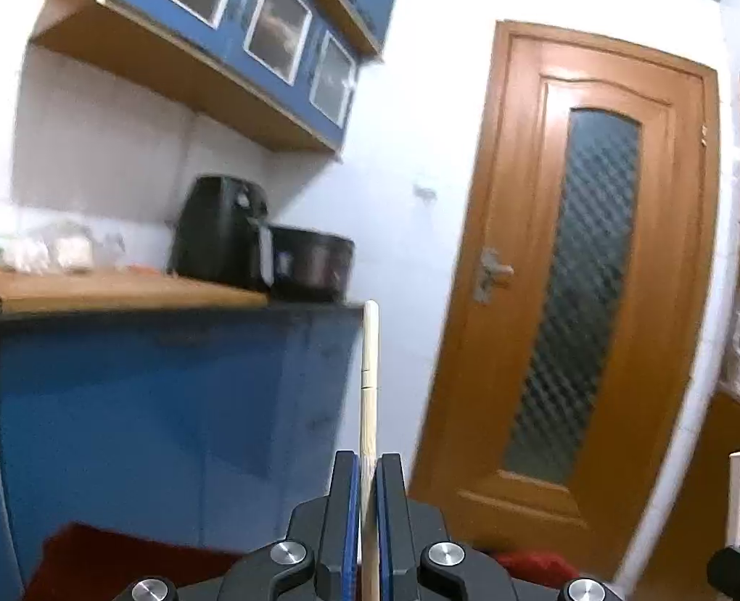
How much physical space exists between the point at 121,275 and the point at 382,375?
969mm

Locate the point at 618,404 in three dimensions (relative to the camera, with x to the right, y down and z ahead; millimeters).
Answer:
(811, 320, 1272)

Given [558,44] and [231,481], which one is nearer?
[231,481]

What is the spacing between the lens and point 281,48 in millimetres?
1097

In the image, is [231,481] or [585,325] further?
[585,325]

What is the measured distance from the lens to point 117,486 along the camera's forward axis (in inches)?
24.12

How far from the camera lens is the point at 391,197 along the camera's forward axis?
1.538 meters

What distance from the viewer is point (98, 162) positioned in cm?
96.8

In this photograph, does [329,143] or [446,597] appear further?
[329,143]

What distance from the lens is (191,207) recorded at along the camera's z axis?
109.9cm

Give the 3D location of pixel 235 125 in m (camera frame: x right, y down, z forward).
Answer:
(-0.447, -0.598, 1.382)

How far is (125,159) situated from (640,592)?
203.0 cm

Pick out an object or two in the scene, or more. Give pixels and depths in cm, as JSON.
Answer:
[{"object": "wooden chopstick", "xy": [369, 404], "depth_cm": 13.1}]

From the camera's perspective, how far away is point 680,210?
1.207 meters

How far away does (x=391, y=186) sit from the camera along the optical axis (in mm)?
1539

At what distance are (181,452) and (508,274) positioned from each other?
1098mm

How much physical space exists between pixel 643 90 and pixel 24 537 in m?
1.986

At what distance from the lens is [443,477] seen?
1457 millimetres
